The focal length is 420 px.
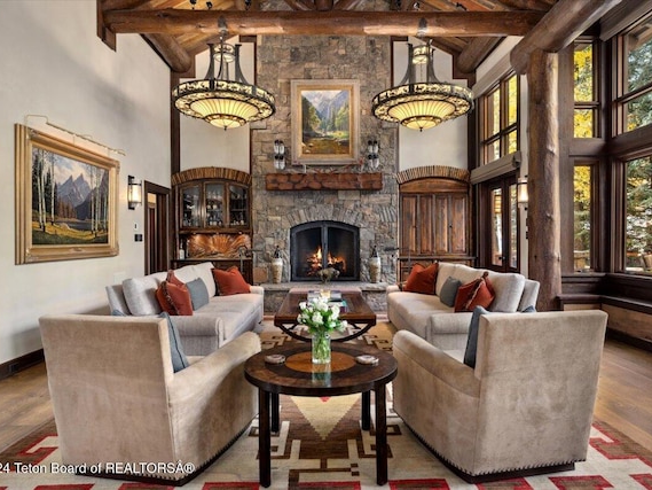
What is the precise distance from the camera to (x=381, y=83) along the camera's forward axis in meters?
8.03

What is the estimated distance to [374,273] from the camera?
784 centimetres

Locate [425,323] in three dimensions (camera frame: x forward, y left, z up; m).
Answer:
(4.13, -0.98, -0.76)

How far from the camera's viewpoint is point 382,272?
802 centimetres

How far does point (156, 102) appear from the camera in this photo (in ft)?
24.8

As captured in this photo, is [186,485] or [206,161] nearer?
[186,485]

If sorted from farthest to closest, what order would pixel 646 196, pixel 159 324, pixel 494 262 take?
pixel 494 262
pixel 646 196
pixel 159 324

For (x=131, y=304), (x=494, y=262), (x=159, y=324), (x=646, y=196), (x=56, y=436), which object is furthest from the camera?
(x=494, y=262)

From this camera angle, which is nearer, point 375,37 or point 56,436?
point 56,436

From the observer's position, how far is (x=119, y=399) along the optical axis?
6.97ft

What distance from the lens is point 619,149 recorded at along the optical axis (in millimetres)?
5362

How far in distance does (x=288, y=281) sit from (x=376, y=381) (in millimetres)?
5911

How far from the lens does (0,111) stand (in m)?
3.93

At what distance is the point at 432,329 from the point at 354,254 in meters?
4.24

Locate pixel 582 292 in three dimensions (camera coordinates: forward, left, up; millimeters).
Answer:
(5599, -3439, -629)

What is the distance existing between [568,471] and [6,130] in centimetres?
518

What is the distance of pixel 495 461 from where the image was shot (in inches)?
85.7

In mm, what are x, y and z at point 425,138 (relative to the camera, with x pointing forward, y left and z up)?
(8294, -1968, 2100)

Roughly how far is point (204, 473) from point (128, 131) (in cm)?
563

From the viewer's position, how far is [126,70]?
6.40m

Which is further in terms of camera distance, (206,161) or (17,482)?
(206,161)

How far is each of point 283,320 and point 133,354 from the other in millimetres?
2248

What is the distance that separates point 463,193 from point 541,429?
666 centimetres
